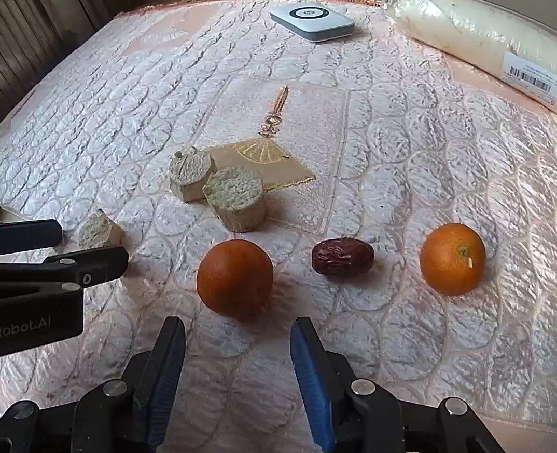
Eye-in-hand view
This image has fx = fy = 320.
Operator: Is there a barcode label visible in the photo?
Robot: Yes, there is a barcode label on the pale package at the top right.
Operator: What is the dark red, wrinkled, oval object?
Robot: It looks like a dried red date.
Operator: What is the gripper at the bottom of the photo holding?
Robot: Nothing.
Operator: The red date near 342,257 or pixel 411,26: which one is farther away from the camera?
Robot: pixel 411,26
